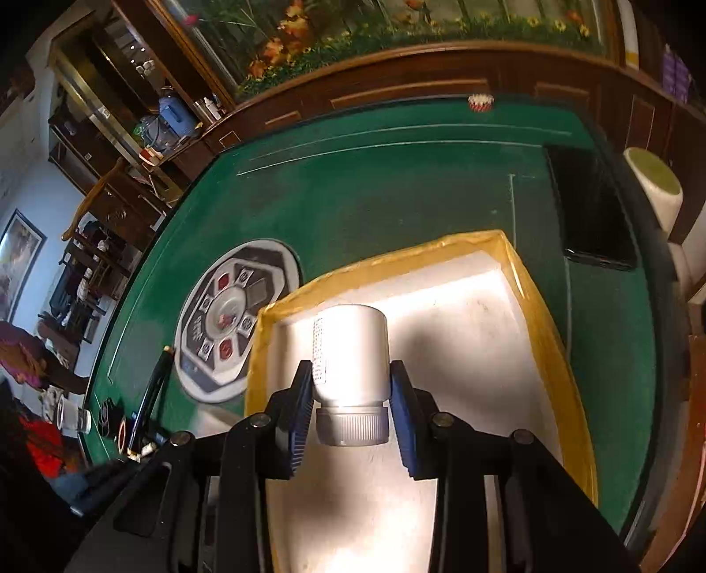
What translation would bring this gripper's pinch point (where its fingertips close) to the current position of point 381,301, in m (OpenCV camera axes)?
(0.018, -0.034, 0.051)

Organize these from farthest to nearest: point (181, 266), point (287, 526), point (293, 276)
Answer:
point (181, 266), point (293, 276), point (287, 526)

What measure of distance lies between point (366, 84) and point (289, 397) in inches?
45.91

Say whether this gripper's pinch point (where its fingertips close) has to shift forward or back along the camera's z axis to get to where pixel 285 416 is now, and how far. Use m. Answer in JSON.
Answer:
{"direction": "back", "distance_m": 0.048}

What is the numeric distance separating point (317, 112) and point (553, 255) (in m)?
1.23

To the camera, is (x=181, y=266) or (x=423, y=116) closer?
(x=423, y=116)

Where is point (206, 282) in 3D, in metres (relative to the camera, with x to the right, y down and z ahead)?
(-0.186, -0.018, 0.312)

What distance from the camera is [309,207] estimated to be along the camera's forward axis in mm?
300

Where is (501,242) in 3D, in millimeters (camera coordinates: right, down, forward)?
(89, -32, 142)

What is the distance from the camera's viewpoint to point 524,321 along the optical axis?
136 mm

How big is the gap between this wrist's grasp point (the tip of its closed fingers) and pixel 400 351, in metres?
0.05

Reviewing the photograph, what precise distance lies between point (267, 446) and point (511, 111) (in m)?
0.44

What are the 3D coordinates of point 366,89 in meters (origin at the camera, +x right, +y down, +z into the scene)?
(0.060, -0.843, 0.866)

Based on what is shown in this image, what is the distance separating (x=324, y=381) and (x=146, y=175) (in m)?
2.50

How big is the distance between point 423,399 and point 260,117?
4.813 feet

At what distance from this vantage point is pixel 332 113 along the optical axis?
42.3 cm

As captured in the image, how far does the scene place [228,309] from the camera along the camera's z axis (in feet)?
0.88

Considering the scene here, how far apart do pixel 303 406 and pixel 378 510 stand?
10.4cm

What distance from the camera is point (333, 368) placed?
10.2 centimetres

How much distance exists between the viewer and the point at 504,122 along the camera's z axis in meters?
0.26

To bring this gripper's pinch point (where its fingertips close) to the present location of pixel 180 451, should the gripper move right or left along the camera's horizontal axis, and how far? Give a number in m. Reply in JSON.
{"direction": "left", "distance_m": 0.051}

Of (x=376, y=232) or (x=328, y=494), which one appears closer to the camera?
(x=328, y=494)

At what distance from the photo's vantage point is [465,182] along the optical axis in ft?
0.77

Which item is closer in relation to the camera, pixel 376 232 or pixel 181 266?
pixel 376 232

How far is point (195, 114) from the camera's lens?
1179 mm

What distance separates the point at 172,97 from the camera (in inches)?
40.67

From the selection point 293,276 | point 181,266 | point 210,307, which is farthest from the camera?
point 181,266
